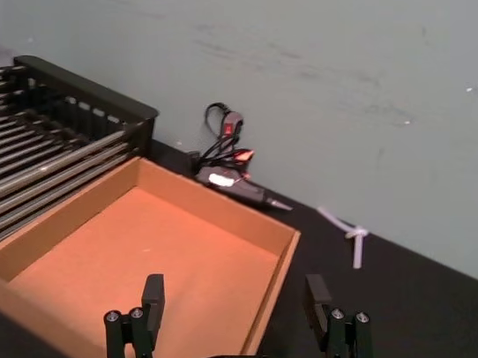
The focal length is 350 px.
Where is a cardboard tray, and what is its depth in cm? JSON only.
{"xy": [78, 264], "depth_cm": 30.5}
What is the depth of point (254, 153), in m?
0.47
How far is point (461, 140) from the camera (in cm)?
36.4
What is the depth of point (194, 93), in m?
0.47
